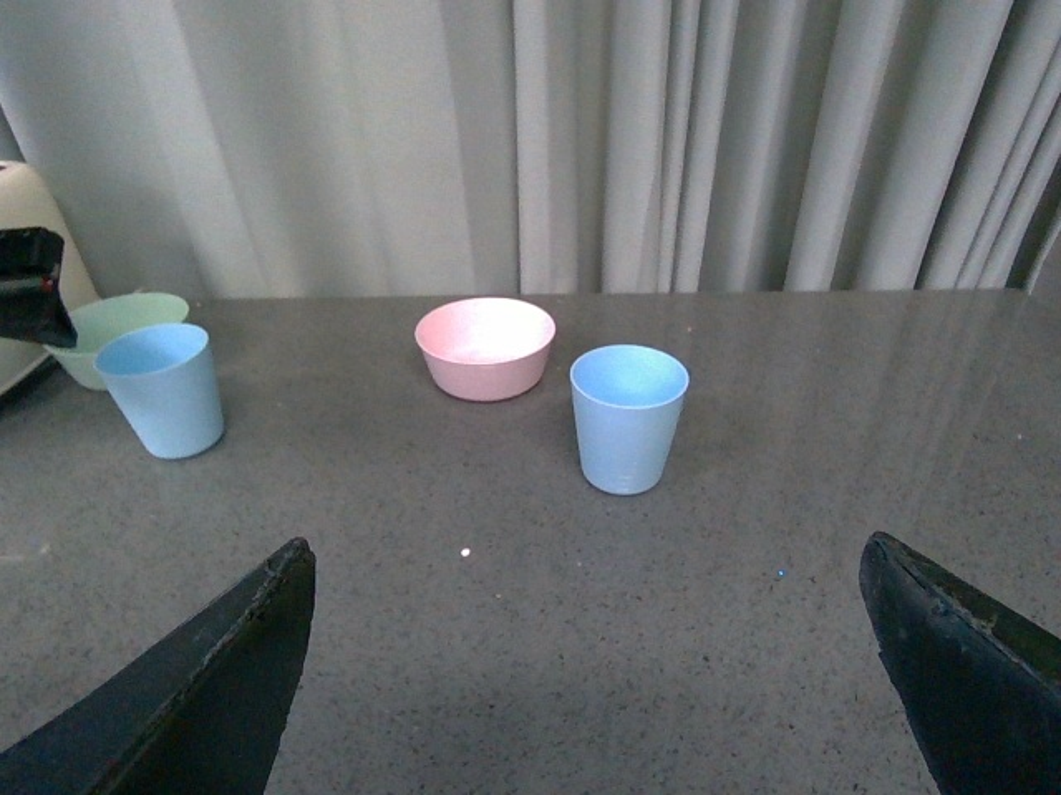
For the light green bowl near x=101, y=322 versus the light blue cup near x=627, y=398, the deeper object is the light green bowl.
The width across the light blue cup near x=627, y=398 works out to 6.6 centimetres.
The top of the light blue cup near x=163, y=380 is 8.2 centimetres above the table.
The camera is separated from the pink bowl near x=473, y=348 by 62.3 centimetres.
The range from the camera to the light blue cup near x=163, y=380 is 45.0 centimetres.
